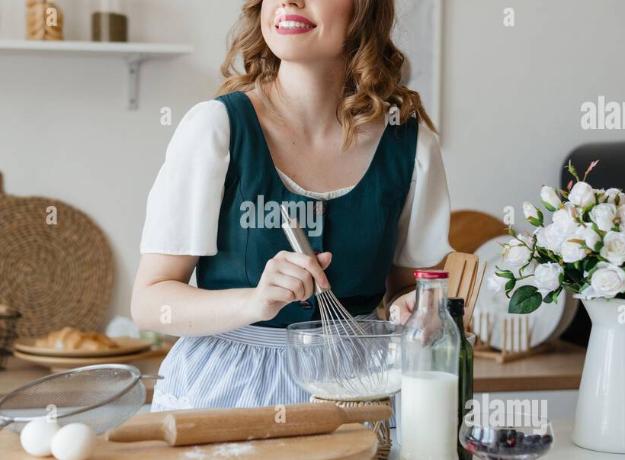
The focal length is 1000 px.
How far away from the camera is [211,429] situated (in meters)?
1.10

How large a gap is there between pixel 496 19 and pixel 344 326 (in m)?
1.82

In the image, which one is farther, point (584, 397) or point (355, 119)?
point (355, 119)

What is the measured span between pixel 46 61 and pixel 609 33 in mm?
1613

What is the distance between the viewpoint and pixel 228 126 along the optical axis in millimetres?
1542

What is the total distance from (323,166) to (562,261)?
0.44 m

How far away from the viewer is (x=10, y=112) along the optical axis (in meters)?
2.56

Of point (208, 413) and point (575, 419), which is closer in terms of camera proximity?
point (208, 413)

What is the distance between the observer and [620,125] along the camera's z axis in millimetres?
3042

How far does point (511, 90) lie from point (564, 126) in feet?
0.66

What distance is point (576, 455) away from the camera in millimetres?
1317

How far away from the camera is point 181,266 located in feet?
4.91

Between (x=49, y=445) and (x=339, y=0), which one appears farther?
(x=339, y=0)

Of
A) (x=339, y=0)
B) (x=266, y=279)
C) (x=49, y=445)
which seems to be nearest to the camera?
(x=49, y=445)

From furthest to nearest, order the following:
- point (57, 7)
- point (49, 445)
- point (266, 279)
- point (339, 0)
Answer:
point (57, 7) → point (339, 0) → point (266, 279) → point (49, 445)

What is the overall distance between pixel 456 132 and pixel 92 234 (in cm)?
106

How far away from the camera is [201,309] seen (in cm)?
140

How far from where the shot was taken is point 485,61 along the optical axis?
289 centimetres

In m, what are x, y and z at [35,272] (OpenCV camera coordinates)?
(-0.73, 0.11, 2.61)

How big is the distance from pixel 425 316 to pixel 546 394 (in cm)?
136

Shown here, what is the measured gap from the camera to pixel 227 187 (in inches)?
60.5

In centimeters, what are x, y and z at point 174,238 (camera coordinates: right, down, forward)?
(-20, 1, 148)

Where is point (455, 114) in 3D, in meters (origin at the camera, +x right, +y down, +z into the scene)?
(0.41, -0.33, 2.88)
